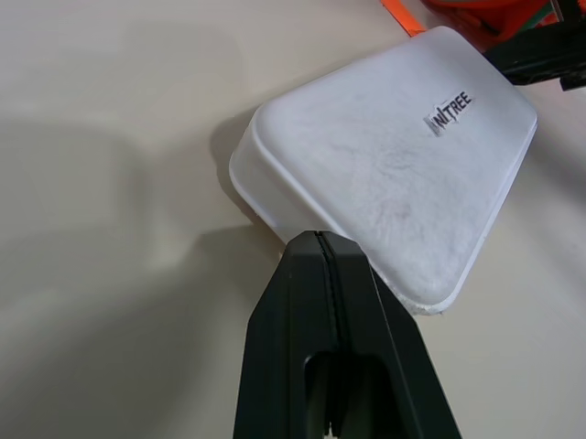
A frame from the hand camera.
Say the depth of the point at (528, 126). 17.8 centimetres.
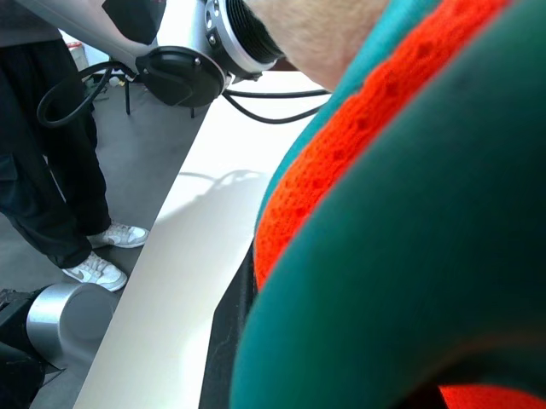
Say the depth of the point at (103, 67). 27.3 centimetres.
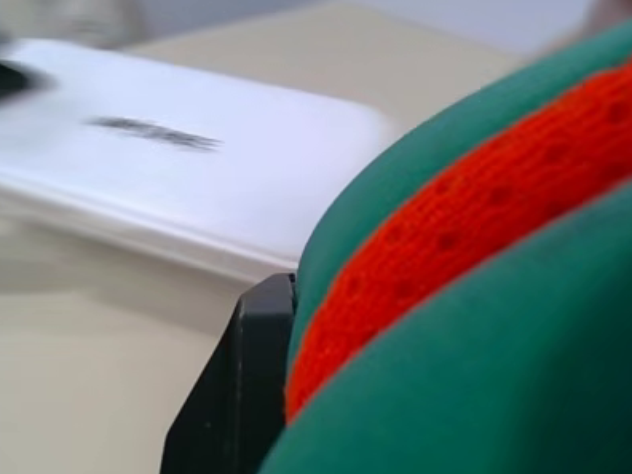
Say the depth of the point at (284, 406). 6.9 centimetres.
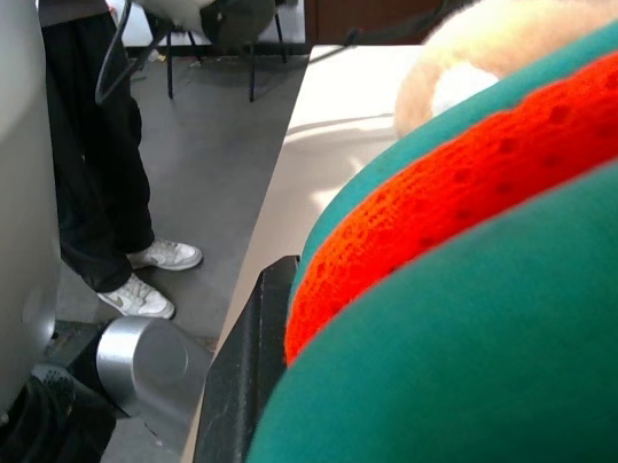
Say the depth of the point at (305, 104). 45.7 centimetres.
